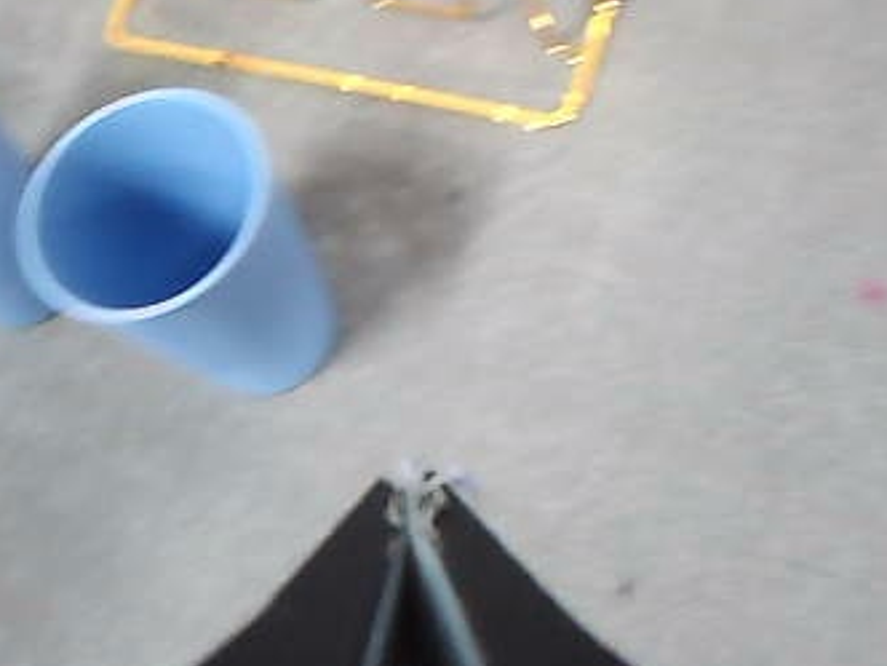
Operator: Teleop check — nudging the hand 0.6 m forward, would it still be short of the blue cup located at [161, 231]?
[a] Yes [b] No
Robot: [b] No
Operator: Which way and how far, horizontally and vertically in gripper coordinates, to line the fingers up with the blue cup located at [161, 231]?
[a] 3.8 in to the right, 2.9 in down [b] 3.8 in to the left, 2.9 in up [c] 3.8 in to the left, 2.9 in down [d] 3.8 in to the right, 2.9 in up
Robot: [c] 3.8 in to the left, 2.9 in down
